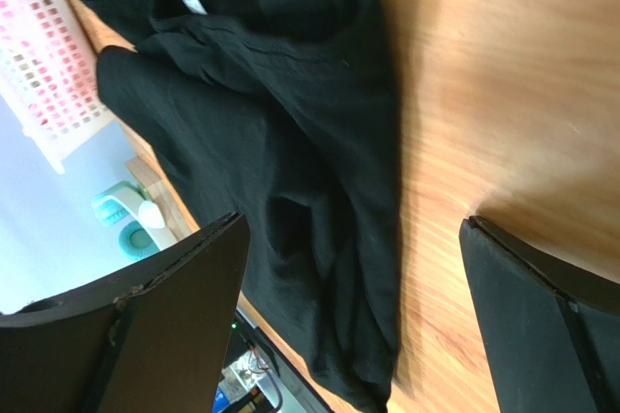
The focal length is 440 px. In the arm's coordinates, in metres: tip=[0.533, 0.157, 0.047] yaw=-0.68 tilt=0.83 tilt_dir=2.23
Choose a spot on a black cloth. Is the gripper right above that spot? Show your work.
Black cloth: at (290, 173)
Going straight down, the gripper lands at: (411, 179)
Gap right in the picture ≈ -0.040 m
Gap up in the picture ≈ -0.006 m
Picture right, in the arm's axes = (cos(yaw), sin(yaw)) = (cos(-0.68), sin(-0.68)) = (0.778, -0.629)
Picture up, in the arm's axes = (-sin(yaw), cos(yaw)) = (0.629, 0.778)
Move = gap right × picture right + gap up × picture up = -0.040 × (0.778, -0.629) + (-0.006) × (0.629, 0.778) = (-0.035, 0.020) m
Goal = tip + move = (0.533, 0.157) + (-0.035, 0.020) = (0.498, 0.177) m
Length of the move = √((-0.035)² + 0.020²) = 0.040 m
Lined up (within 0.02 m)? 0.040 ≥ 0.02, so no
